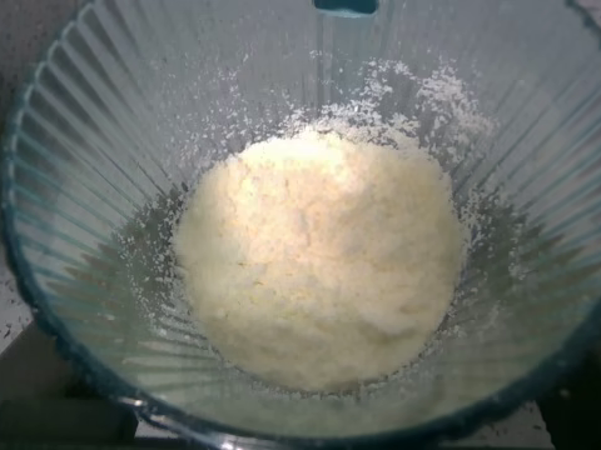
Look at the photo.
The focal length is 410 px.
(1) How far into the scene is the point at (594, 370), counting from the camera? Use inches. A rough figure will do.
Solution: Approx. 3 in.
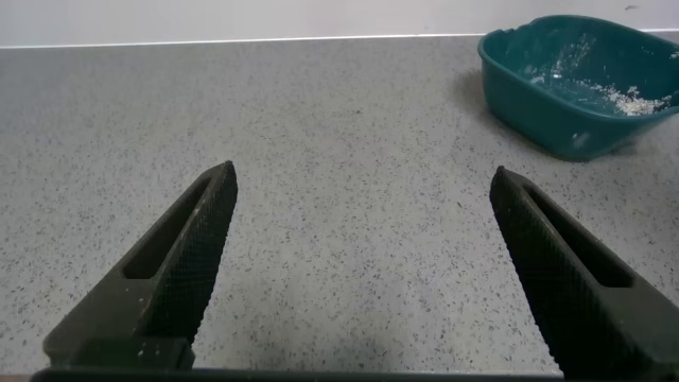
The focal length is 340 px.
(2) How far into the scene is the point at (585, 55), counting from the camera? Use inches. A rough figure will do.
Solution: Approx. 18 in.
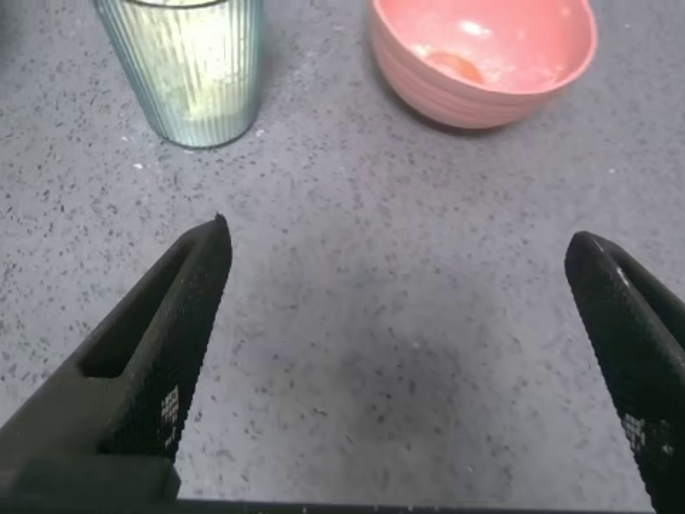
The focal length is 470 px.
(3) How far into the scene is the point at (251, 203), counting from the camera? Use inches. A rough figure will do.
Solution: Approx. 11 in.
